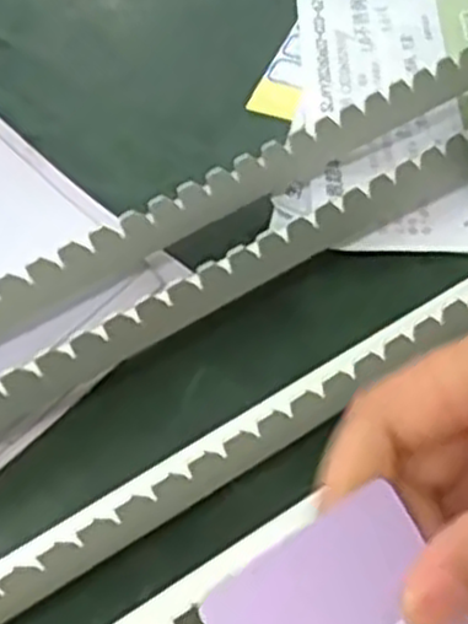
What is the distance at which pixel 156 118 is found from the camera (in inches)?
19.02

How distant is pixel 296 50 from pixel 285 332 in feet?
0.582

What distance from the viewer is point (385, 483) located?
0.223m

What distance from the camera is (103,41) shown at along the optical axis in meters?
0.520

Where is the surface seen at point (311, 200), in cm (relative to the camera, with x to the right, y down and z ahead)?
(3.7, -5.3, 42.4)

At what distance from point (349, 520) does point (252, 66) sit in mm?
332

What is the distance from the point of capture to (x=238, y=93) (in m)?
0.483

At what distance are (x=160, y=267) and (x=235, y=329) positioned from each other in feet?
0.152

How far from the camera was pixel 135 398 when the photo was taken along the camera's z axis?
0.391m

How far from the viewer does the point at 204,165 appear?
458 mm

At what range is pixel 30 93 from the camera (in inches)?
19.60

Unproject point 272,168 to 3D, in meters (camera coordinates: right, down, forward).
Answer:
(0.017, -0.064, 0.402)

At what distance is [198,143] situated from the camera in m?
0.467

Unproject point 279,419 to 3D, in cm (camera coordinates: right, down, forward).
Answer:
(1.7, 3.8, 33.1)

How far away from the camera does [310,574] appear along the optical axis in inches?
8.50

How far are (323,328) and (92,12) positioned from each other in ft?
0.850

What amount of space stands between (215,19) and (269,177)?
16.8 centimetres

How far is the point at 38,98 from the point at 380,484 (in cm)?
34.5
